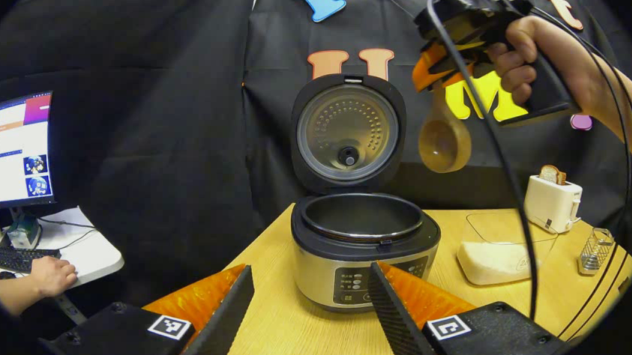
What's the depth to the open rice cooker at 364,246? Use m. Roughly is fine. Digits only.
Answer:
0.26
Does the surface at 215,281 sit beyond the 0.3 m mark from the camera? (yes/no)
Answer:
No.
At what distance from the camera does the surface at 229,129 appear? Use m. Roughly is fine. Digits only.
Answer:
0.84
Give me the depth of the surface at 166,30. Use m. Roughly is fine. Digits only.
Answer:
0.55
Depth estimate for the surface at 235,160, please. Use m. Roughly is fine. Digits only.
Answer:
0.88
